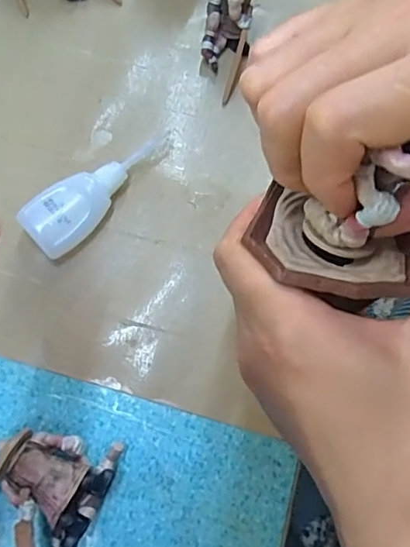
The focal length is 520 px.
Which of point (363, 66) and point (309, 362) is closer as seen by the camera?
point (363, 66)

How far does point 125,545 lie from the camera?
0.27m

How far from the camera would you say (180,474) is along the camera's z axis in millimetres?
283

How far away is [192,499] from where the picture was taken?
0.28 m

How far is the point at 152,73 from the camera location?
33.4 centimetres

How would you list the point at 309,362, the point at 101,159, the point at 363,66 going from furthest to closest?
the point at 101,159
the point at 309,362
the point at 363,66

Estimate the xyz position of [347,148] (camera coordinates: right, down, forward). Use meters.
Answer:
(0.040, -0.035, 0.146)

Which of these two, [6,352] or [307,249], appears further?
[6,352]

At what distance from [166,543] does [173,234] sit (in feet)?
0.54

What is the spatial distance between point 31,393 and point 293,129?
0.688 feet

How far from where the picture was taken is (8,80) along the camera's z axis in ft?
1.08

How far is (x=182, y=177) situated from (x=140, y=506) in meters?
0.18

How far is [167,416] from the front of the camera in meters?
0.29

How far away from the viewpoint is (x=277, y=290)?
0.596 feet

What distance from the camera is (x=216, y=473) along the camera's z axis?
0.933 ft

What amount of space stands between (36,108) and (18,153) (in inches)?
1.31

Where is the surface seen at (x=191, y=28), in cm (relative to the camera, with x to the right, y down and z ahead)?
(-0.9, -16.9, 34.7)

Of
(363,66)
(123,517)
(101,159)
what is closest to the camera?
(363,66)

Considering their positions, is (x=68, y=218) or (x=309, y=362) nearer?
(x=309, y=362)

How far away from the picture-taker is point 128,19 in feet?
1.13

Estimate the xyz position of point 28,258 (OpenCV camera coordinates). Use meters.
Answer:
(-0.104, -0.009, 0.304)

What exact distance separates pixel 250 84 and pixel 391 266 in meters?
0.08
